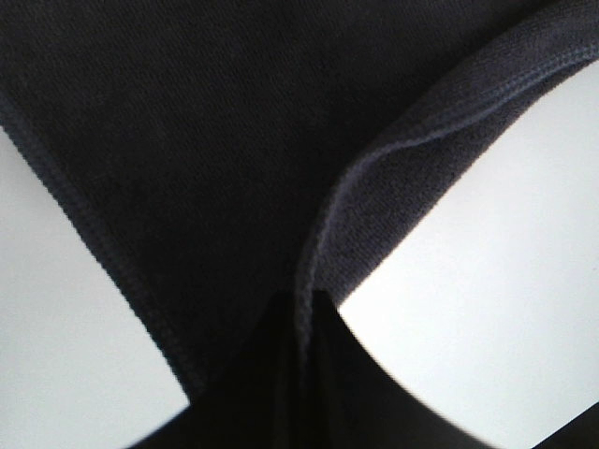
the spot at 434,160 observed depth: 14 cm
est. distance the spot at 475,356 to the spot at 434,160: 13 cm
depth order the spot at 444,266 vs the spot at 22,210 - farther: The spot at 444,266
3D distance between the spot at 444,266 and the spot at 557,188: 6 cm
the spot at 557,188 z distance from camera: 20 cm
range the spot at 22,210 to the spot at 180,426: 13 cm
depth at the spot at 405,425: 6 cm
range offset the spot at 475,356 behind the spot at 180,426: 17 cm
